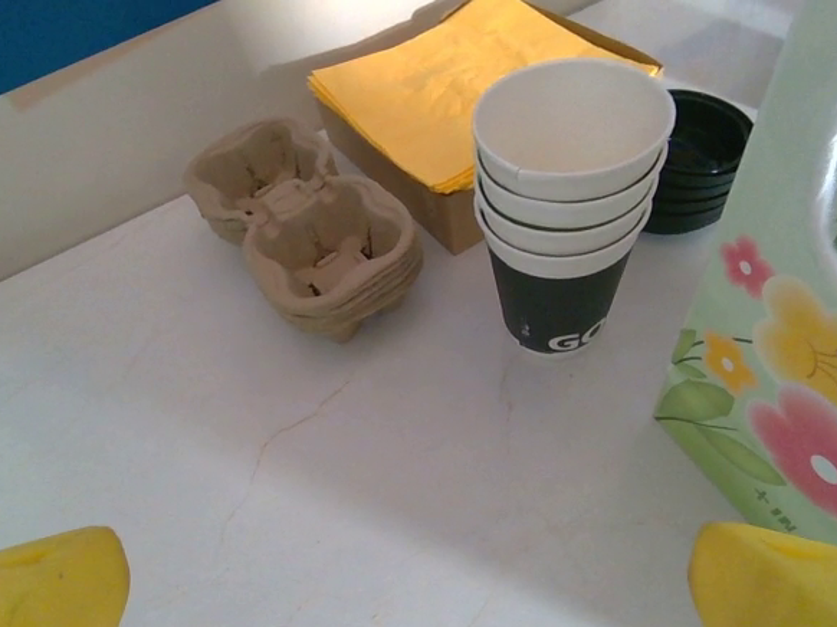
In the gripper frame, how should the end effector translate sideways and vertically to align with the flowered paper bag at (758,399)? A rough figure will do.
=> Move the gripper 15cm right and 5cm down.
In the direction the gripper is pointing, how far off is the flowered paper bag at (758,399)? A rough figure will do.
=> 13cm or so.
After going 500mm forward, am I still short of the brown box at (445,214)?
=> Nope.
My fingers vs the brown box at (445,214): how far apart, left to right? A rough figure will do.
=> I'd say 3cm right.
